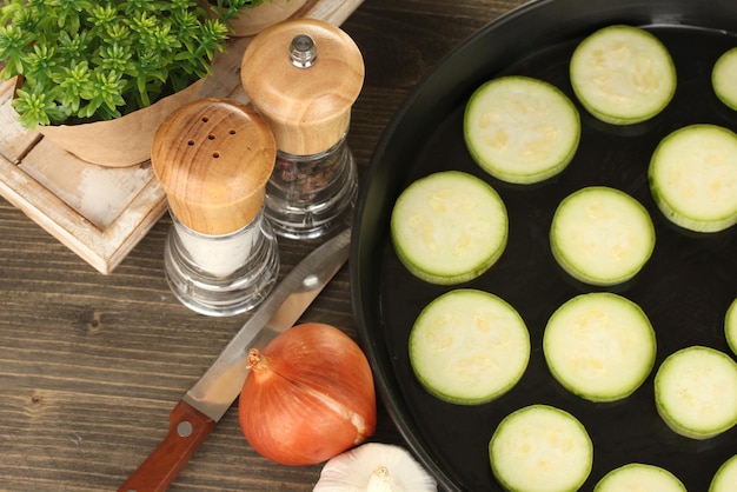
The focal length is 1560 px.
teleop here, will the salt shaker wooden lid seen at <214, 164> fit between the pads at 10 centimetres open? Reply YES or NO.
YES
I'd like to know the width of the zucchini slice seen at <469, 346>. Answer in cm. Reply in plain English.
The estimated width of the zucchini slice seen at <469, 346> is 6.1 centimetres.
Teleop here, how wide is the brown onion so I can set the jaws in cm? Reply in plain English.
Side to side, the width of the brown onion is about 7.1 centimetres.
